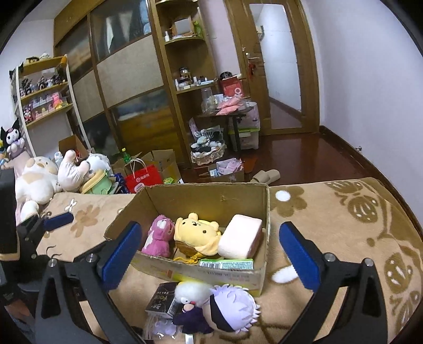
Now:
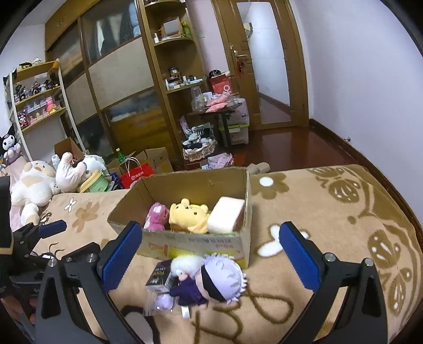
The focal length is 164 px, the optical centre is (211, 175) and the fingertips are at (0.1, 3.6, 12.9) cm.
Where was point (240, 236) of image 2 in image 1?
[260, 272]
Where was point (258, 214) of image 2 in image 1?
[273, 234]
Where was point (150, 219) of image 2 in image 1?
[153, 234]
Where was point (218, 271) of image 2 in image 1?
[229, 304]
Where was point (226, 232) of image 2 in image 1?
[240, 258]
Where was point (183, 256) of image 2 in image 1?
[190, 282]
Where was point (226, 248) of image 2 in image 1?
[240, 281]
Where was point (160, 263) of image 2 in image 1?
[163, 284]
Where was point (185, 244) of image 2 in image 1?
[193, 273]
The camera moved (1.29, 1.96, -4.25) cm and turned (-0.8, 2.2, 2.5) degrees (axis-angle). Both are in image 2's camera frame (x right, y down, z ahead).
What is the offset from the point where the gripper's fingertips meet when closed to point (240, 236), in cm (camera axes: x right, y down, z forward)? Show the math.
Same point in image 1: (260, 272)
Lens distortion: too large to triangulate
Depth ≈ 18.1 cm
Right of the camera ≈ 3.5 cm
Down from the camera ≈ 7.2 cm
Offset = (right, down, depth) - fingertips = (3.5, 7.2, 18.1) - (0.1, 3.6, 12.9) = (3.4, 3.6, 5.2) cm
Would the fingertips close on that exact spot? no
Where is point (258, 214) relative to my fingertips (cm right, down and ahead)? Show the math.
Same point in image 1: (273, 234)
Lens distortion: too large to triangulate
Depth ≈ 32.4 cm
Right of the camera ≈ 9.8 cm
Down from the camera ≈ 8.0 cm
Offset = (right, down, depth) - fingertips = (9.8, 8.0, 32.4) - (0.1, 3.6, 12.9) = (9.7, 4.4, 19.5) cm
Would the fingertips close on that exact spot? no
